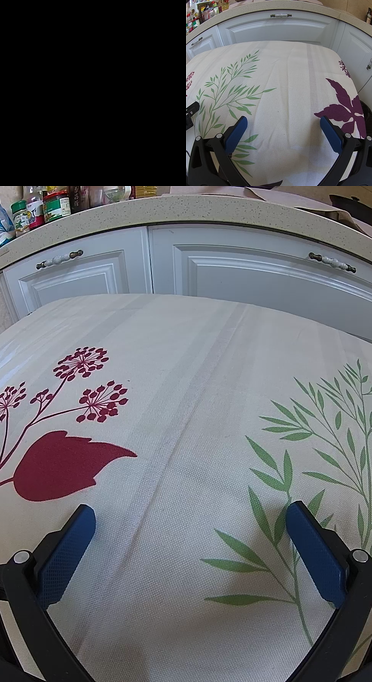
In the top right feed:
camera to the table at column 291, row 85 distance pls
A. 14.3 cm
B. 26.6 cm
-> A
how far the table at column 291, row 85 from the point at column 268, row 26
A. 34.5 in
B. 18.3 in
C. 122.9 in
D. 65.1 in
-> B
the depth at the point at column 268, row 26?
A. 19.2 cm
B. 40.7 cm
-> B
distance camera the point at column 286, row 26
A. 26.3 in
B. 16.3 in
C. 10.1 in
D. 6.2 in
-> B
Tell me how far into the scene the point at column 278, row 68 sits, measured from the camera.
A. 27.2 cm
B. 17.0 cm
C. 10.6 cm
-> B
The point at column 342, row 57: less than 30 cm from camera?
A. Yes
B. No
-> B
